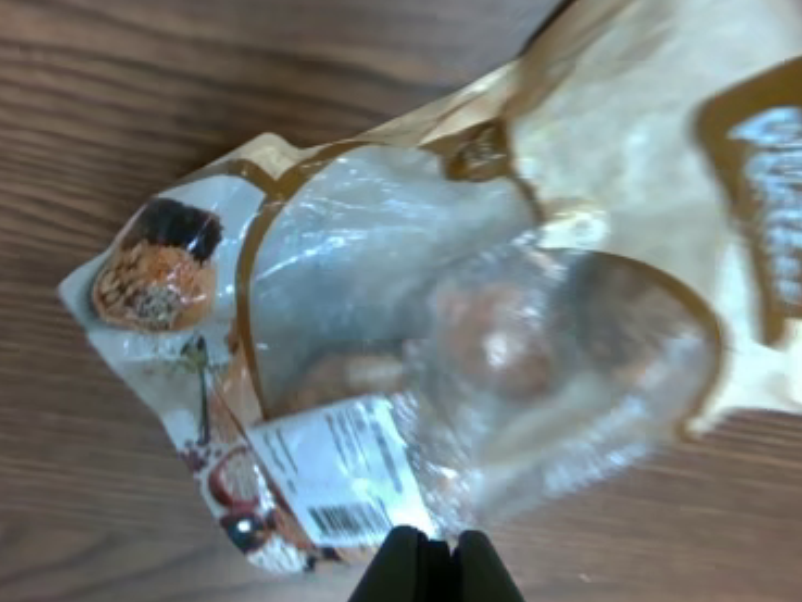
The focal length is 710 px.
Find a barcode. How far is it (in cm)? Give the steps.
Pixel: (357, 522)
Endpoints: (316, 522), (390, 522)
Apparent size = 390 - 316 = 74 px
Actual size ~ 2.2 cm
Distance from the camera = focal length * actual size / apparent size = 710 * 2.2 / 74 = 21.1 cm
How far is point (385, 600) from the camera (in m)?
0.07
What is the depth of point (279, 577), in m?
0.24
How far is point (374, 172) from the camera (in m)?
0.18
